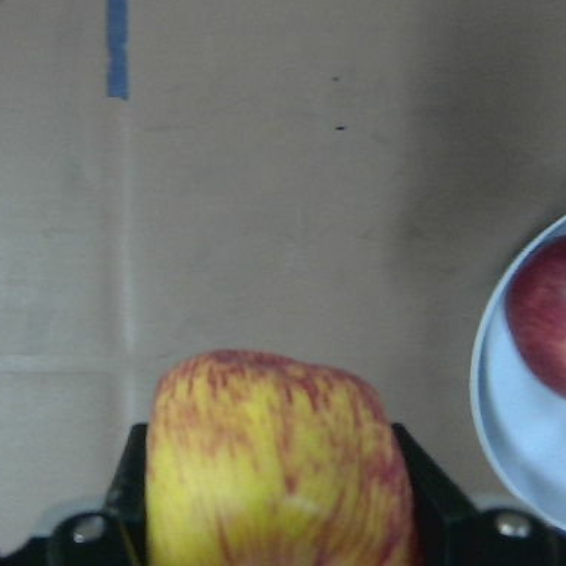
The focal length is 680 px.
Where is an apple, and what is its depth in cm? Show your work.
Pixel: (275, 462)
Edges: (147, 457), (402, 457)
Apparent size = 402 - 147 = 255 px
True size ≈ 5.1 cm
Depth = focal length · true size / apparent size = 680 · 5.1 / 255 = 13.6 cm
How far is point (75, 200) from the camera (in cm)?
33.6
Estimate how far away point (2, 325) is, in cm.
34.4
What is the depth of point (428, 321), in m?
0.345
